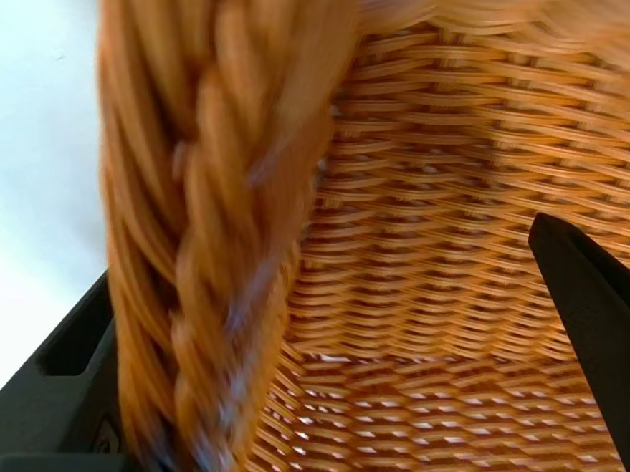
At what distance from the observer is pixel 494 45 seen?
4.63 inches

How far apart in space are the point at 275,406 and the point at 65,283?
8.5 cm

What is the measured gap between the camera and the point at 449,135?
0.130 metres

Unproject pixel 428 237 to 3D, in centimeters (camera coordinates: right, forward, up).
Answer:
(3.7, 14.8, -0.1)

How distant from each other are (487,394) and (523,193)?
84mm

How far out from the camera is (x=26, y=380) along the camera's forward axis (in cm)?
7.2

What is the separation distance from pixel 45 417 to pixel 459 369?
0.504 ft

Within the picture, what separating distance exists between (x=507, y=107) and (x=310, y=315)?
0.091 meters

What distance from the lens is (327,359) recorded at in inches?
6.84

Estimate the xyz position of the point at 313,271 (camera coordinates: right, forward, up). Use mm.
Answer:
(0, 151, -12)

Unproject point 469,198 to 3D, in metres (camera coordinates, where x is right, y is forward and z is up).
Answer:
(0.048, 0.142, 0.012)

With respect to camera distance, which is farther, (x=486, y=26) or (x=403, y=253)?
(x=403, y=253)

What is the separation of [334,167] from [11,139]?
3.55 inches

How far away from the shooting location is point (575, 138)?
13.4 centimetres

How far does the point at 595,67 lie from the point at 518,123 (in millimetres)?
24

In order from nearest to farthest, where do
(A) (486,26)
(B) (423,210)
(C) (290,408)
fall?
1. (A) (486,26)
2. (B) (423,210)
3. (C) (290,408)

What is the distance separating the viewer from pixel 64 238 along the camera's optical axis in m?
0.151

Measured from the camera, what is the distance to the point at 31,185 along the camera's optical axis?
139 mm

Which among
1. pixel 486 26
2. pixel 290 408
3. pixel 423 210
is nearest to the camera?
pixel 486 26

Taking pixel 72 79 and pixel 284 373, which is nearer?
pixel 72 79

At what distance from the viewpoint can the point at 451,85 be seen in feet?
0.400

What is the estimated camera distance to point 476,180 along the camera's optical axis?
0.138m
